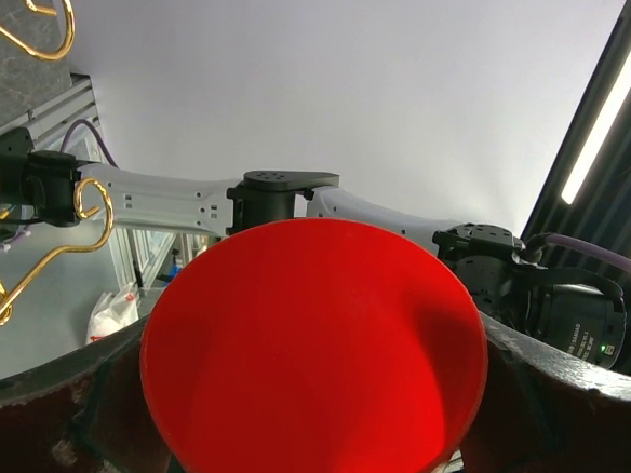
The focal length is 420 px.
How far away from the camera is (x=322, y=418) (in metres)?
0.079

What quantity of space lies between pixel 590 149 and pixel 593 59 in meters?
1.856

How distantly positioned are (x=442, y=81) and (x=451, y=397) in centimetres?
76.6

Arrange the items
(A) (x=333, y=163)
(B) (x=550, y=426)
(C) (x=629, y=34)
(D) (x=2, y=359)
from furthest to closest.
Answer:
(C) (x=629, y=34)
(A) (x=333, y=163)
(D) (x=2, y=359)
(B) (x=550, y=426)

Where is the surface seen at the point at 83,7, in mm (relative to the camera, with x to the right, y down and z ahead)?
(-388, -385, 701)

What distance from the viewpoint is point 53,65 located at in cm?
66.8

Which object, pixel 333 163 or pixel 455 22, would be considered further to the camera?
pixel 333 163

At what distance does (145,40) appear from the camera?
73.3cm

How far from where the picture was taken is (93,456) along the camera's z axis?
7.0 centimetres

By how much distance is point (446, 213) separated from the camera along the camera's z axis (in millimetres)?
913

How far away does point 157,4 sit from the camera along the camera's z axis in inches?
27.51

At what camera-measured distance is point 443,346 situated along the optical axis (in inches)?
3.50

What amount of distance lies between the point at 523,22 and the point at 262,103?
0.472 meters

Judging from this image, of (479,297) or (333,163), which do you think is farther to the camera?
(333,163)

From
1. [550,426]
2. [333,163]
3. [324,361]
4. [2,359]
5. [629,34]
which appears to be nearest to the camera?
[550,426]

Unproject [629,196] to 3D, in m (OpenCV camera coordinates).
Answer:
(1.486, -0.192, 1.950)

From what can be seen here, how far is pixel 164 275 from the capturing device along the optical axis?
1.309 m

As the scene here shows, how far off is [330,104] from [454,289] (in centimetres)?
73.6

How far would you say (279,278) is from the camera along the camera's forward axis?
97 mm

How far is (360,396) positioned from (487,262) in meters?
0.284

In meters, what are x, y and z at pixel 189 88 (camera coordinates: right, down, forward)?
(-0.233, -0.276, 0.780)

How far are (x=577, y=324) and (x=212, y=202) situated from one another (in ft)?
1.247

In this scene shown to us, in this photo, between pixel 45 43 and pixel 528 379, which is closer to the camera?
pixel 528 379
